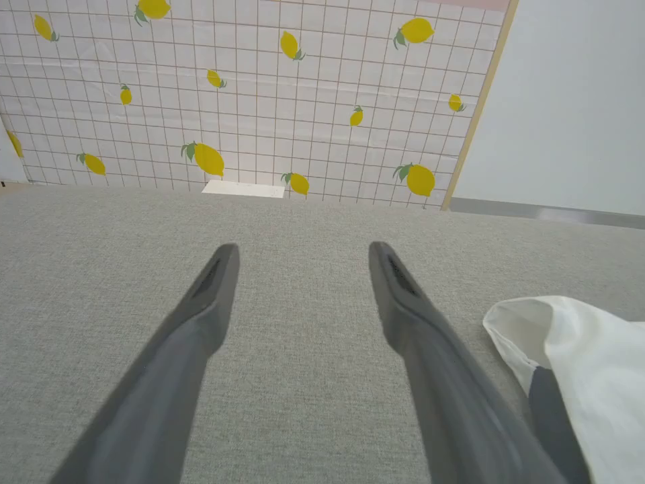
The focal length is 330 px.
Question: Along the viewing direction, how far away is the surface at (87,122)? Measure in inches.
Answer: 31.0 inches

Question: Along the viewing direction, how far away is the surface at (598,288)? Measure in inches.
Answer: 13.0 inches

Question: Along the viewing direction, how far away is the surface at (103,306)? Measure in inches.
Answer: 9.3 inches

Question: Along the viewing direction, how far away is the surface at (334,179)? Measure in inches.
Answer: 35.2 inches

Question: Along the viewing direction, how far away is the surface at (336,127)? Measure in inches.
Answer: 32.1 inches

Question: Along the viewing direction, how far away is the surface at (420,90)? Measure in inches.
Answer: 30.4 inches

